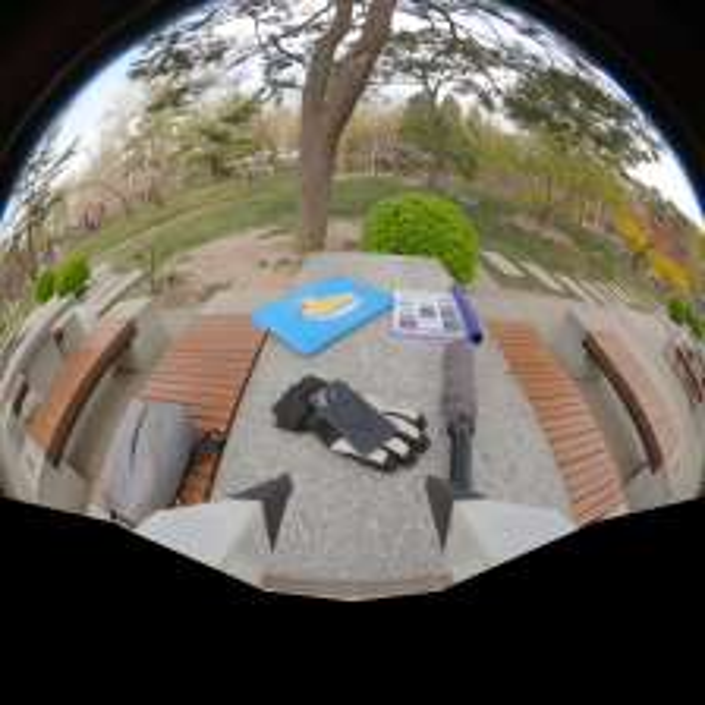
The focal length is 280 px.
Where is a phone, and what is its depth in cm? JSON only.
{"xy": [360, 423], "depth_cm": 42.6}
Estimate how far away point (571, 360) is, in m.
1.66
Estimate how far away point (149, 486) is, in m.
0.54
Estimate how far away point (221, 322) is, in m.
1.41
